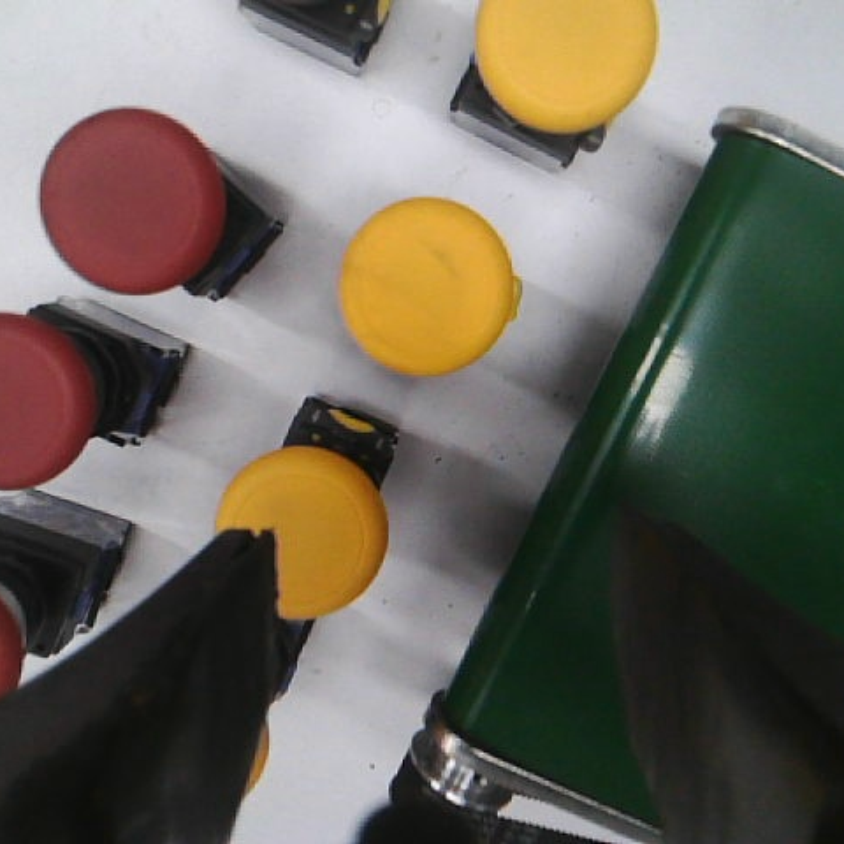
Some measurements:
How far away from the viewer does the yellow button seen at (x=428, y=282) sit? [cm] approx. 18.6 cm
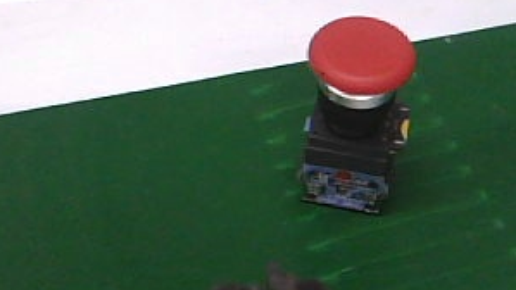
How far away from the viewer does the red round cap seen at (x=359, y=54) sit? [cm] approx. 29.3 cm
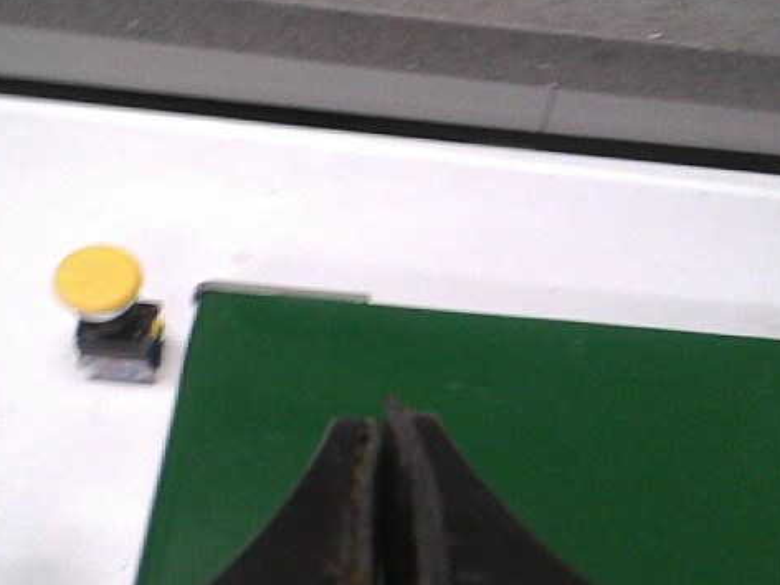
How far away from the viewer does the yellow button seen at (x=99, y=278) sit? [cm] approx. 36.2 cm
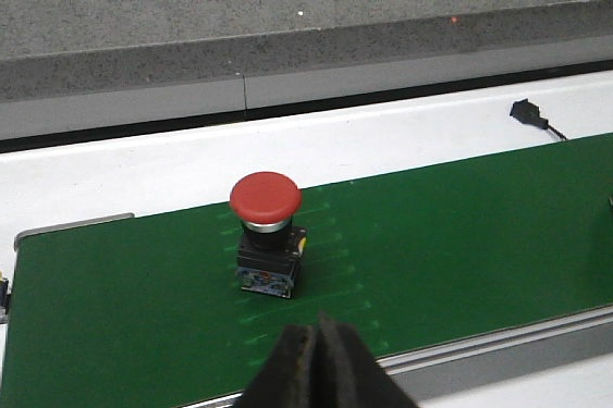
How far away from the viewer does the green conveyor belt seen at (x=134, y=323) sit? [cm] approx. 31.9 cm
